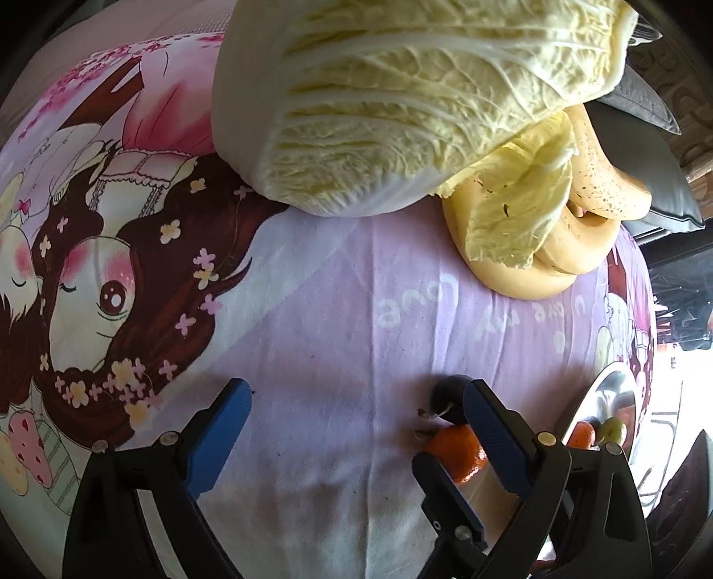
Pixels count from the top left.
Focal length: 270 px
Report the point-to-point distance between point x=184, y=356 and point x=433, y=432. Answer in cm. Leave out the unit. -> 13.7
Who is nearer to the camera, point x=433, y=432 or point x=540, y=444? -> point x=540, y=444
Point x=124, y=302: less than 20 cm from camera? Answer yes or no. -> Yes
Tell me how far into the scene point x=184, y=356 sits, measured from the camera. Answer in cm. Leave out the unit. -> 11.2
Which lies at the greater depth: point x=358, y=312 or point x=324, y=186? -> point x=358, y=312
